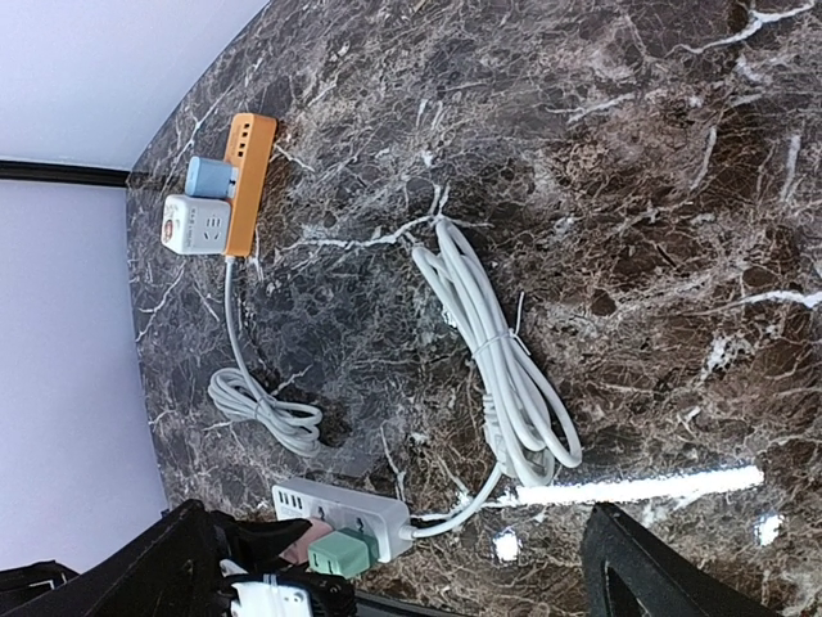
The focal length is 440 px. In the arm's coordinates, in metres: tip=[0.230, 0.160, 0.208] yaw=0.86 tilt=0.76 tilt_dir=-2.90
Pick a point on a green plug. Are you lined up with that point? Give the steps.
Green plug: pixel (343, 553)
Where the gripper would land if lowered straight down: (599, 382)
Error right in the picture ≈ -0.165 m
Error up in the picture ≈ -0.146 m
Picture right, in the arm's axes = (cos(yaw), sin(yaw)) = (cos(0.86), sin(0.86)) = (0.652, 0.758)
Picture up, in the arm's axes = (-sin(yaw), cos(yaw)) = (-0.758, 0.652)
Move = error right · picture right + error up · picture up = -0.165 · (0.652, 0.758) + (-0.146) · (-0.758, 0.652) = (0.003, -0.220) m
New position = tip + move = (0.230, 0.160) + (0.003, -0.220) = (0.233, -0.060) m
Distance to move = √(0.003² + (-0.220)²) = 0.220 m
Lined up (within 0.02 m)? 0.220 ≥ 0.02, so no
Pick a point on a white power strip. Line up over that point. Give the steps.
White power strip: pixel (378, 517)
Where the gripper would land if lowered straight down: (599, 382)
Error right in the picture ≈ -0.159 m
Error up in the picture ≈ -0.125 m
Picture right, in the arm's axes = (cos(yaw), sin(yaw)) = (cos(0.86), sin(0.86)) = (0.652, 0.758)
Picture up, in the arm's axes = (-sin(yaw), cos(yaw)) = (-0.758, 0.652)
Move = error right · picture right + error up · picture up = -0.159 · (0.652, 0.758) + (-0.125) · (-0.758, 0.652) = (-0.009, -0.202) m
New position = tip + move = (0.230, 0.160) + (-0.009, -0.202) = (0.221, -0.042) m
Distance to move = √((-0.009)² + (-0.202)²) = 0.202 m
Lined up to begin with (within 0.02 m)? 0.202 ≥ 0.02, so no
